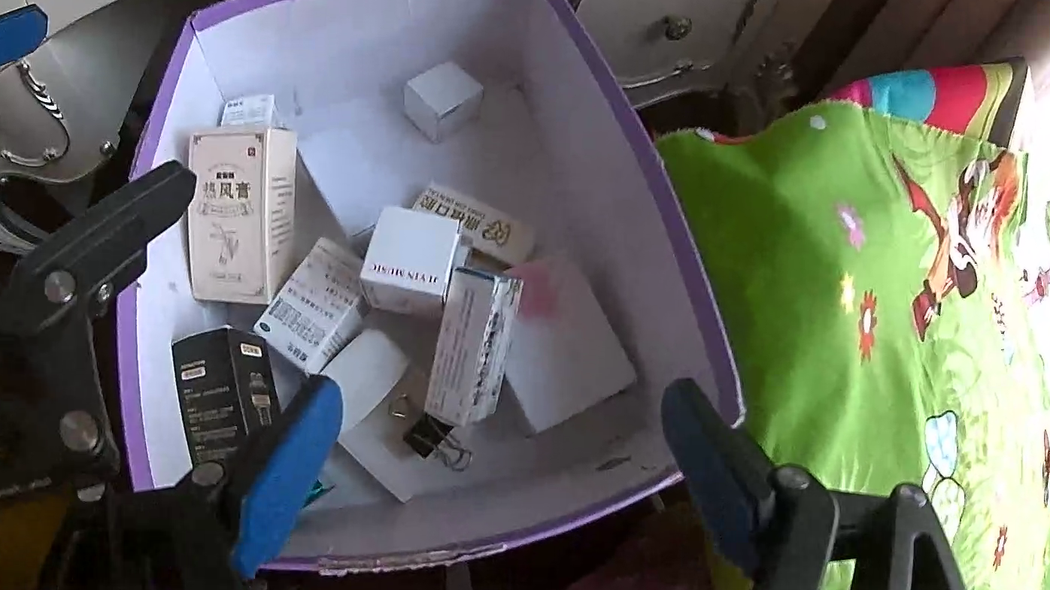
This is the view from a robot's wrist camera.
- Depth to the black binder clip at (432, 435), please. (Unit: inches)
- roughly 9.0 inches
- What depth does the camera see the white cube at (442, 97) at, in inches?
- roughly 12.0 inches
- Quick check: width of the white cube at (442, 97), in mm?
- roughly 55 millimetres
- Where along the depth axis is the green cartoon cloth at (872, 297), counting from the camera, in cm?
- roughly 16.5 centimetres
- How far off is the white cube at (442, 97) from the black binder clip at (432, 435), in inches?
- roughly 8.6 inches
